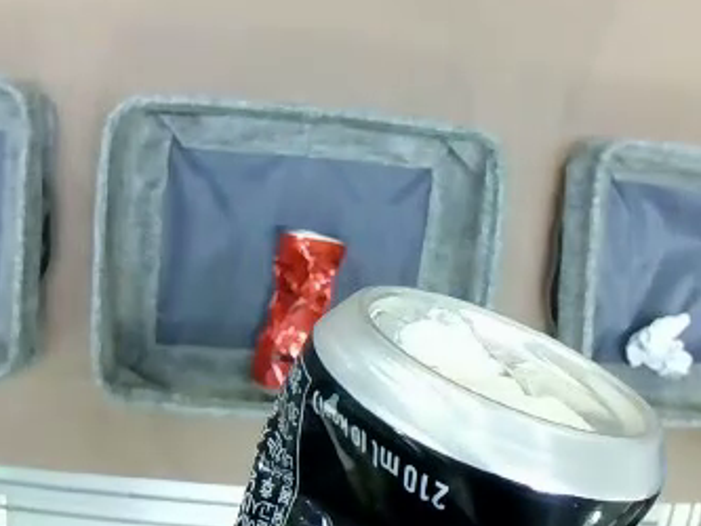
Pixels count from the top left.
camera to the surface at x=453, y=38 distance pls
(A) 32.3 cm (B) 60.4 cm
B
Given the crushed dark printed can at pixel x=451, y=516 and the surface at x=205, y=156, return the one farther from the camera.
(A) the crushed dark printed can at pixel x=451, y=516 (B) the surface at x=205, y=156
B
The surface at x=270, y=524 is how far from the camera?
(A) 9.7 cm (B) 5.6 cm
A
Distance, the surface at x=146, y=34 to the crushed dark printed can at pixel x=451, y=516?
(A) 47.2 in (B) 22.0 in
B
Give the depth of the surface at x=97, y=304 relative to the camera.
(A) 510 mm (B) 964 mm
A
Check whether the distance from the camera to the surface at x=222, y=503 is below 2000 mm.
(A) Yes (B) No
A
